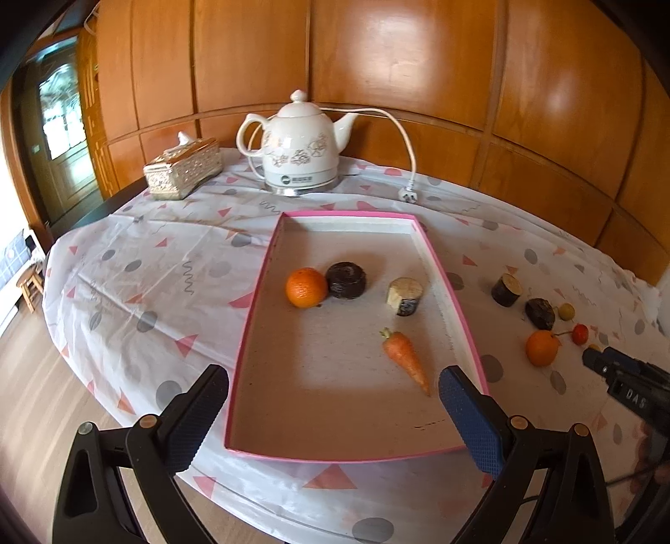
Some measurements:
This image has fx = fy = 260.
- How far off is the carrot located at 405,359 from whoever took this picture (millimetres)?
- ~197 millimetres
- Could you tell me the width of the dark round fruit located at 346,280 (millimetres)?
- ~39 millimetres
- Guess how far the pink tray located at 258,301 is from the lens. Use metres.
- ~0.231 metres
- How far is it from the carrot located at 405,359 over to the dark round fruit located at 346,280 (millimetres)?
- ~95 millimetres
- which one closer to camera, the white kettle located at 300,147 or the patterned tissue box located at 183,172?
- the white kettle
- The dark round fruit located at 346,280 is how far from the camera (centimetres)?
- ~24.8 centimetres
